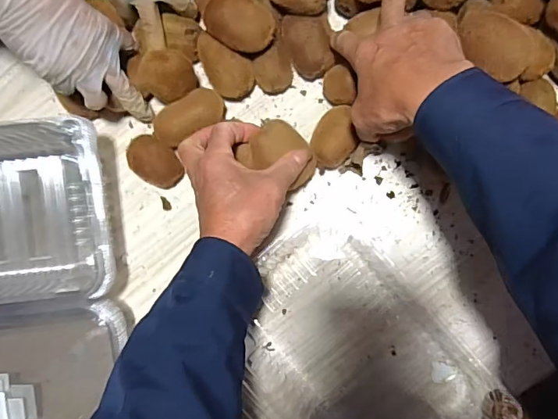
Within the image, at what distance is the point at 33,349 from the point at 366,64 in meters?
0.475

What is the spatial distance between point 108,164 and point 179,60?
148 mm

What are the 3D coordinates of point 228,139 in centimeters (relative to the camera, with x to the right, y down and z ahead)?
(-4.5, -6.2, 42.3)

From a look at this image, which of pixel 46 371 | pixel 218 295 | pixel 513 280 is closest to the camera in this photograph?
pixel 513 280

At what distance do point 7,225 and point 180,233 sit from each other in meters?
0.191

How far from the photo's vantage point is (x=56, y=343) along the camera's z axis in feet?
1.742

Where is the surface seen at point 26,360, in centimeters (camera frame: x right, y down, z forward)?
(-28.7, 17.3, 54.3)

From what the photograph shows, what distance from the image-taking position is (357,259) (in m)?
0.486

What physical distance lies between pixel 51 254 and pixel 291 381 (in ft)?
0.966

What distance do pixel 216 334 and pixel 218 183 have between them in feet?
0.415

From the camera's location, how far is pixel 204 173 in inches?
15.99

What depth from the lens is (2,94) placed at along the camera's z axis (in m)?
0.569

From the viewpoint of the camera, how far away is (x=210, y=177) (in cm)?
40.0

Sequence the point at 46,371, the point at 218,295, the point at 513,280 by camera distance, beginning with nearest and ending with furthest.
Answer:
the point at 513,280 < the point at 218,295 < the point at 46,371

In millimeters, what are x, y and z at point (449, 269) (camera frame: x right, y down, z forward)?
(178, 63, 474)

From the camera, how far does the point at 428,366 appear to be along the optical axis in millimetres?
469

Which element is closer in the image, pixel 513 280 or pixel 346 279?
pixel 513 280

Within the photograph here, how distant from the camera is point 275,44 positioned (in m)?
0.485

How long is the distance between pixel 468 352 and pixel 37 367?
0.474 metres

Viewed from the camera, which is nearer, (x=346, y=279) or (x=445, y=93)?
(x=445, y=93)

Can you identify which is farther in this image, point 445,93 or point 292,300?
point 292,300

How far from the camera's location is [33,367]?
537 millimetres

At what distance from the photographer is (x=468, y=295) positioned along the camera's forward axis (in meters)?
0.471
